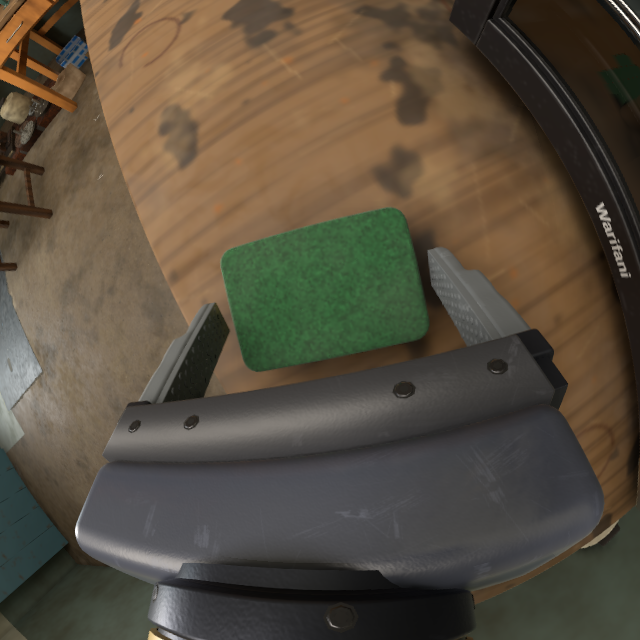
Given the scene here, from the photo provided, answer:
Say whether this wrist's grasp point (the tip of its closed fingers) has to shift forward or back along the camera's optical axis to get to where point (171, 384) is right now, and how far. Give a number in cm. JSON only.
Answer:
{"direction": "back", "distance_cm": 4.8}

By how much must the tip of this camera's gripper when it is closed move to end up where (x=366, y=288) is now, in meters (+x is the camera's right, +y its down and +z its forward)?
(0.021, -0.001, -0.014)

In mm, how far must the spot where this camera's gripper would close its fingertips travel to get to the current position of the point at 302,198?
60

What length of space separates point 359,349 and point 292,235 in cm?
6.3

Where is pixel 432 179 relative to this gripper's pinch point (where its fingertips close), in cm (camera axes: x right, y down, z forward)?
(6.5, -6.8, 0.5)

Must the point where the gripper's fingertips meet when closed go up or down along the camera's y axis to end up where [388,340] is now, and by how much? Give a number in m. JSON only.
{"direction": "down", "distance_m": 0.024}

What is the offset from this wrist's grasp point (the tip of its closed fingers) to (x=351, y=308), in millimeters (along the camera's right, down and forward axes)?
(14, 9, -12)

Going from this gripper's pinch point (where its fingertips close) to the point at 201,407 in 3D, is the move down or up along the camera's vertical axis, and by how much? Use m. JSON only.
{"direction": "down", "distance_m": 0.036}

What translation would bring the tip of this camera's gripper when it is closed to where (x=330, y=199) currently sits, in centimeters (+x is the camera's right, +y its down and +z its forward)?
(0.5, -5.6, 1.5)

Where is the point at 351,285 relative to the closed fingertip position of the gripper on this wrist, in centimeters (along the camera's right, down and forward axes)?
(1.4, -0.2, -1.3)

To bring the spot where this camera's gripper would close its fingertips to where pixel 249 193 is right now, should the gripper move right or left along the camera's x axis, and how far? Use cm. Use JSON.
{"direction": "left", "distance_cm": 4.4}

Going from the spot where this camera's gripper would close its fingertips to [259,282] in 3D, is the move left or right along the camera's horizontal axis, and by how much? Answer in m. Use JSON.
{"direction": "left", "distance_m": 0.030}

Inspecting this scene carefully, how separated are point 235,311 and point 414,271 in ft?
0.292

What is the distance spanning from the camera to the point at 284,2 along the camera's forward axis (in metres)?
0.153

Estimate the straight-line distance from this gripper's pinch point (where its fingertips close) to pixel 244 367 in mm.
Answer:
73

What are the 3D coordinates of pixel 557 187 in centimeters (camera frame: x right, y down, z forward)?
(15.6, -8.7, 14.9)

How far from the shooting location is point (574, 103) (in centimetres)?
9.3

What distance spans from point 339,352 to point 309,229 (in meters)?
0.060

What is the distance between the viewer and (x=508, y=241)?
159 mm

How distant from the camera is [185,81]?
171 millimetres
